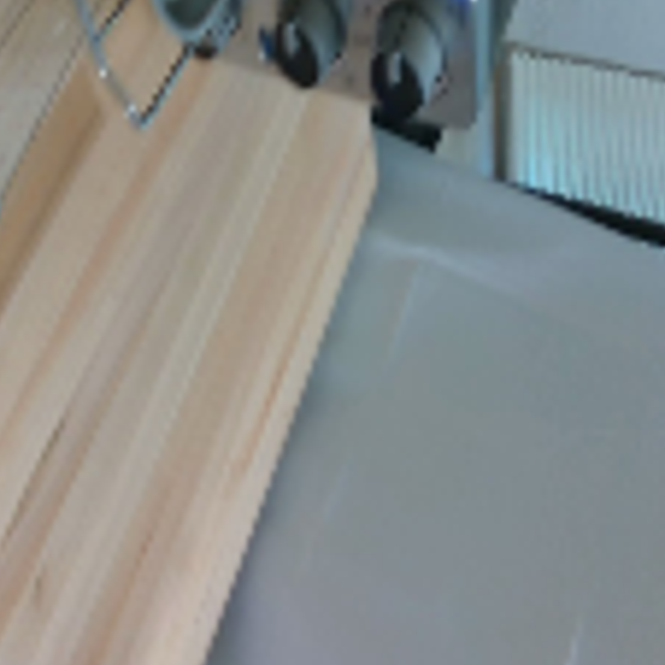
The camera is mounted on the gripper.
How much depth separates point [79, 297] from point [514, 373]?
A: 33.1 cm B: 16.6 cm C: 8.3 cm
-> A
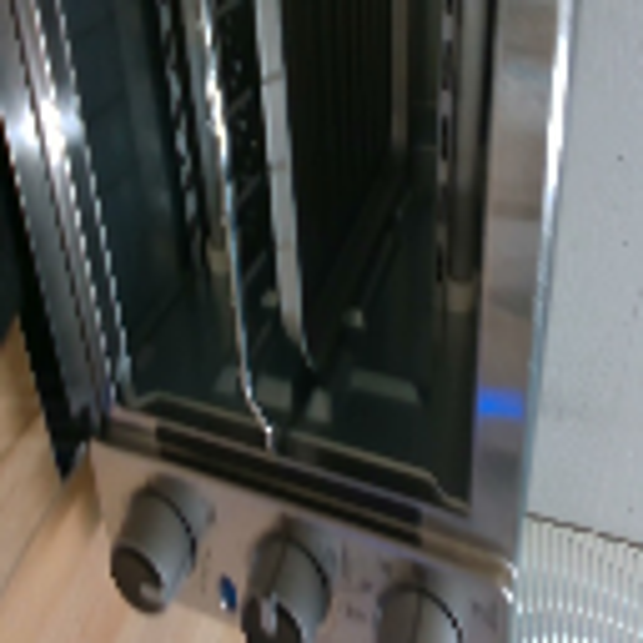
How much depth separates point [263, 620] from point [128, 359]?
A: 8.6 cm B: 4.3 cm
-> B
